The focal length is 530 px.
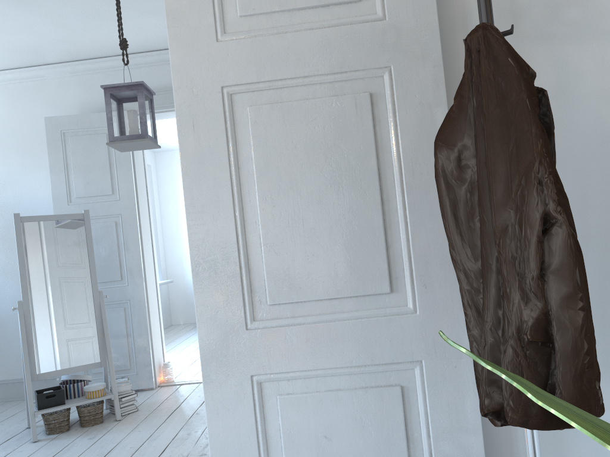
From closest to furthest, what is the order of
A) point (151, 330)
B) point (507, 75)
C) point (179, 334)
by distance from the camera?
point (507, 75) < point (151, 330) < point (179, 334)

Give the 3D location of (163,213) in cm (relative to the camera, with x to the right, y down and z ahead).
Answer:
(-229, -39, 854)

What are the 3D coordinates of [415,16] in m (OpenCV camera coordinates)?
(0.27, -0.54, 1.28)

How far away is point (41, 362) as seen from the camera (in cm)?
356

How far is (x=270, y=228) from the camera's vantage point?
4.26 feet

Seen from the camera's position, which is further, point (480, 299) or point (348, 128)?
point (348, 128)

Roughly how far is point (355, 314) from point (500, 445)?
20.1 inches

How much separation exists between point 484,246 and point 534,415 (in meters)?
0.29

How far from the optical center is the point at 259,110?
130cm

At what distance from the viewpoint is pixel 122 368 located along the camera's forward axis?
4372 millimetres

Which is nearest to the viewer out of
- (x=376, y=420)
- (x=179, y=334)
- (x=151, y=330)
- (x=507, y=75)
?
(x=507, y=75)

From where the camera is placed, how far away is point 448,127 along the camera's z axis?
98 cm

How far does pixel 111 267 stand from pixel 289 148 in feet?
11.5

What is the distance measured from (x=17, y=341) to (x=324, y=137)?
4290mm

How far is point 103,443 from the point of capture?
3214mm

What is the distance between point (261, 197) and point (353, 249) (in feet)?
0.85

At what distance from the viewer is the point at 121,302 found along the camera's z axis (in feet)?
14.4

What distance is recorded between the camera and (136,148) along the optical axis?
2947mm

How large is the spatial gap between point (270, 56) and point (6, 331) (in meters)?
4.30

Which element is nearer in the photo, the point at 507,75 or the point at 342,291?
the point at 507,75

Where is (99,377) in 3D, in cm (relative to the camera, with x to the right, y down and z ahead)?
(-170, 115, 436)

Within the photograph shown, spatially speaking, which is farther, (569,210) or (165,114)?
(165,114)

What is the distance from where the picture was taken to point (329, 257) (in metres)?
1.29
